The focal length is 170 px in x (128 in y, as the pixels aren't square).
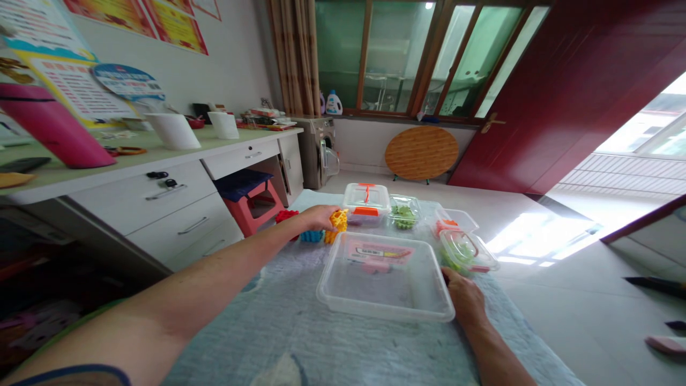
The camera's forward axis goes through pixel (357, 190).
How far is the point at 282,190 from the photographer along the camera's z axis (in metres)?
1.273

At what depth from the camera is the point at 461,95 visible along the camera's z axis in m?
1.923

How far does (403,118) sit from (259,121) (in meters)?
1.531

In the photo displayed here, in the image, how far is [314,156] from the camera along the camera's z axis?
150.3cm

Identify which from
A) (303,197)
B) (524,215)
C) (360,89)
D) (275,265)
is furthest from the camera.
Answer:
(524,215)

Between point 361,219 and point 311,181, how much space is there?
132.7 centimetres

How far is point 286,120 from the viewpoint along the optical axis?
45.80 inches

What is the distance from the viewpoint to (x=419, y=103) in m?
1.802

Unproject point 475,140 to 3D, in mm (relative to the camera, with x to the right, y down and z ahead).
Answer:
(1271, -719, 1791)

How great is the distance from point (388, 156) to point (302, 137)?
1055 millimetres

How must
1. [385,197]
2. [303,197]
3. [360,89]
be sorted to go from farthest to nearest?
1. [360,89]
2. [303,197]
3. [385,197]

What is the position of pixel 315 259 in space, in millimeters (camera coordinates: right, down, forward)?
(-104, 230, 415)

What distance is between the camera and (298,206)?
62.3 cm

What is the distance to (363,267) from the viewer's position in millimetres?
403

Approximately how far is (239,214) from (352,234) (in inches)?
32.80

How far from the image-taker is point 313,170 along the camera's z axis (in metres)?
1.634

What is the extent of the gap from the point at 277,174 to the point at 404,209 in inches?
36.76

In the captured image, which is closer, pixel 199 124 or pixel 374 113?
pixel 199 124

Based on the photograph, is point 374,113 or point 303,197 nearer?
point 303,197

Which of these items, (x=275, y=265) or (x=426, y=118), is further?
(x=426, y=118)

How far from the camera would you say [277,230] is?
282mm

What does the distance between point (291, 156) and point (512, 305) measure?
4.429ft

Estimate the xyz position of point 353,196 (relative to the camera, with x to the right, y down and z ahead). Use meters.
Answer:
(-0.011, 0.025, 0.552)
